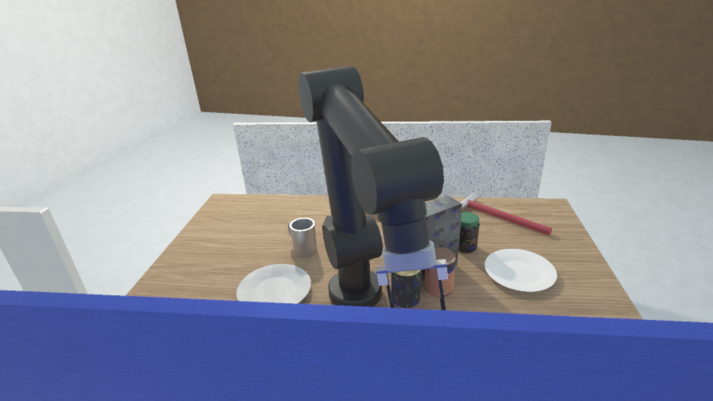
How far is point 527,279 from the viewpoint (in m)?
1.135

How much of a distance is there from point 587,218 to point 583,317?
7.881ft

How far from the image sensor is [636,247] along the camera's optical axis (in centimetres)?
221.8

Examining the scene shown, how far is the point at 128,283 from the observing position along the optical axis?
215.7 cm

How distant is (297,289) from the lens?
1.141m

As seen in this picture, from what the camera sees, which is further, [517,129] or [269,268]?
[517,129]

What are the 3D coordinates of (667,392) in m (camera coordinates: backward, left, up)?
(-0.376, -0.272, -0.168)

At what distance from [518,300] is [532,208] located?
48.0 centimetres

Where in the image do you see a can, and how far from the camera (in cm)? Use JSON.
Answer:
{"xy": [406, 288], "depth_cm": 103.2}

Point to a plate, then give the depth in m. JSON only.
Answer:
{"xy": [274, 285], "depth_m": 1.163}

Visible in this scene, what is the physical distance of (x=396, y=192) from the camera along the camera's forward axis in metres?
0.644

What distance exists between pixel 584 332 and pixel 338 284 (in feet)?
2.607

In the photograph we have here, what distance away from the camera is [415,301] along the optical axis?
106.0 cm

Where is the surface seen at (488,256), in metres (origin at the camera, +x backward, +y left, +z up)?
(-1.211, -0.374, -0.158)

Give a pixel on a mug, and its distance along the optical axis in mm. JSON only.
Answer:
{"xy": [303, 238], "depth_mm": 1239}

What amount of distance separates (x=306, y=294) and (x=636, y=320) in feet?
2.828

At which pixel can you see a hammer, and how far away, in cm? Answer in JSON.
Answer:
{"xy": [504, 215], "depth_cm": 138.8}

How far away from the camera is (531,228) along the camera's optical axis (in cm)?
133.7

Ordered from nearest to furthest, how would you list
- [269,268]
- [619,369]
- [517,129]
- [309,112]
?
1. [619,369]
2. [309,112]
3. [269,268]
4. [517,129]

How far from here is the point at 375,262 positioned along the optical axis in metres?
1.238

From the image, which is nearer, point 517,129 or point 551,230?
point 551,230
